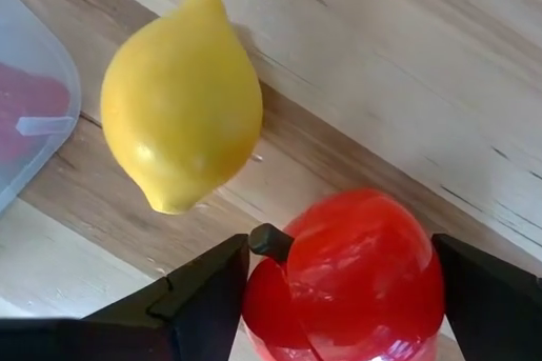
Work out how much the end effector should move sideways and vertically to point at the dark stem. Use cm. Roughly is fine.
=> Move 2 cm to the left and 1 cm up.
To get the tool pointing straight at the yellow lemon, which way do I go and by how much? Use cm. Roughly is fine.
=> Shift it 4 cm to the left and 5 cm up.
